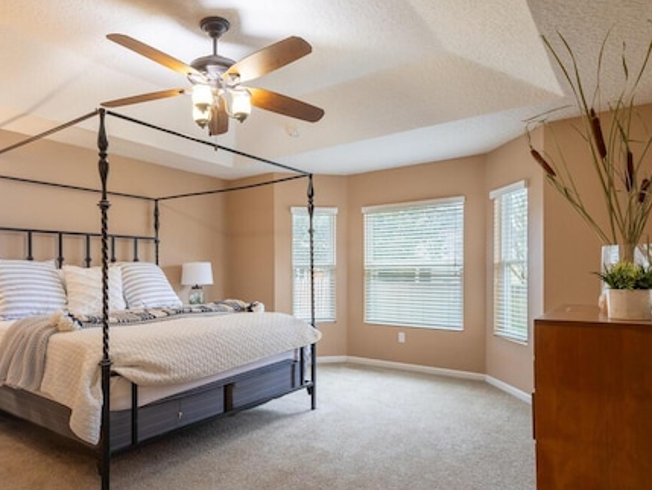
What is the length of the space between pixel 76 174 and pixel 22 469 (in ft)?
9.30

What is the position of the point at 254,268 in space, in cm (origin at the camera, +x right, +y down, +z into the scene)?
(-94, 31, 573)

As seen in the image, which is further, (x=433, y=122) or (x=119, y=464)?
(x=433, y=122)

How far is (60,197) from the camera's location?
4080 millimetres

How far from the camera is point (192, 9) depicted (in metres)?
2.73

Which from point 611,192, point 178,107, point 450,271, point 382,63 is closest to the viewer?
point 611,192

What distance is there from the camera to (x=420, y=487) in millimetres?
2496

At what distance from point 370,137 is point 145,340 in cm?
282

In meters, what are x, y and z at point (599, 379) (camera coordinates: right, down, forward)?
(0.92, 0.47, 1.66)

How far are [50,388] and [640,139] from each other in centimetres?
440

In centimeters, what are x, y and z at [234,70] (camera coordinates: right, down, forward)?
(-51, -95, 251)

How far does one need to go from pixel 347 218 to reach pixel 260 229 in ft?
3.70

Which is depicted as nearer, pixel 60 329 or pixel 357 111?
pixel 60 329

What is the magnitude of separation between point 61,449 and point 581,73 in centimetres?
414

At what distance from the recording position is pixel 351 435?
3233mm

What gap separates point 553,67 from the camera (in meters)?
3.07

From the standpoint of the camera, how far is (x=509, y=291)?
4.77m

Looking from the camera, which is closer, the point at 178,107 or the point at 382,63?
the point at 382,63

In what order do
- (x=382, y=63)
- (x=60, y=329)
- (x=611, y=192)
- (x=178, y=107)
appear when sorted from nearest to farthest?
(x=611, y=192) < (x=60, y=329) < (x=382, y=63) < (x=178, y=107)

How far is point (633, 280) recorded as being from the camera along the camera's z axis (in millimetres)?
1806

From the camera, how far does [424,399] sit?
14.0ft

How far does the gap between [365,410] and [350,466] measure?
45.6 inches

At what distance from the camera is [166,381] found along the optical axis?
2431 millimetres
